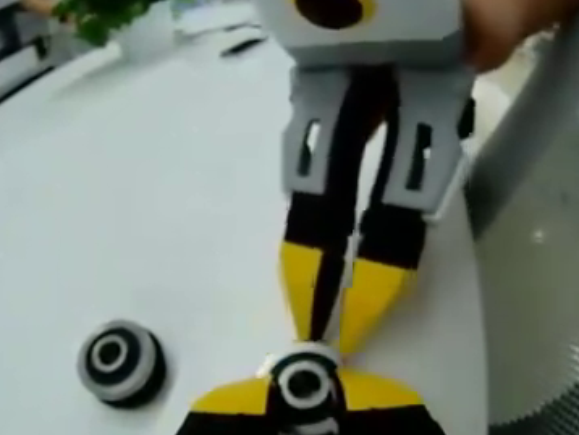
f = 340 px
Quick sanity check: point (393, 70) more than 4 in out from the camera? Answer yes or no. yes
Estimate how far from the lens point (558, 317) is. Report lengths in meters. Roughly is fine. roughly 0.15 m
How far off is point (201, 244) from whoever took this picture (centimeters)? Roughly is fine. roughly 21 cm
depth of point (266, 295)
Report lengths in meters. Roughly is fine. roughly 0.18 m
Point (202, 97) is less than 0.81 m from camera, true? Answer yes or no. yes
